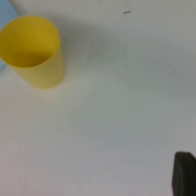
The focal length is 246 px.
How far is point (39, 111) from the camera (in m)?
0.384
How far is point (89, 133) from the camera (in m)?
0.373
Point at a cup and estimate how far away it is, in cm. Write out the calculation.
Position in the image: (30, 49)
Endpoints: (6, 24), (64, 73)
Apparent size = √((64 − 6)² + (73 − 24)²) = 76 px
True size ≈ 10.6 cm
Distance from the camera = focal length × true size ÷ apparent size = 246 × 10.6 ÷ 76 = 34.3 cm
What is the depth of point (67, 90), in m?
0.395
